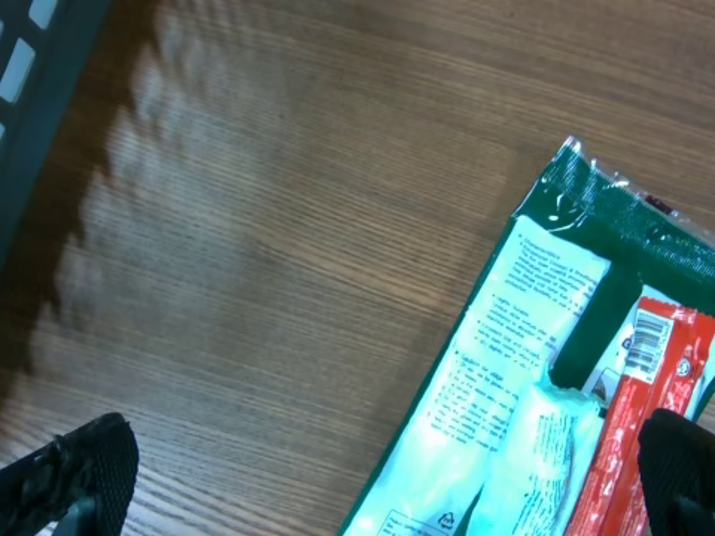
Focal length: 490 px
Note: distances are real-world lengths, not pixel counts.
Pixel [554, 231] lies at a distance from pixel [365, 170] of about 4.1 in.
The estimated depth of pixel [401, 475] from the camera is 8.9 in.
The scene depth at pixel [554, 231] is 9.6 in.
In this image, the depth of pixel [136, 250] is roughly 10.3 in.
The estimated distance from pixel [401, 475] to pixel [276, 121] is 7.6 in.
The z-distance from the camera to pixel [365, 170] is 10.3 in.
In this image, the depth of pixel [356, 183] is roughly 10.3 in.
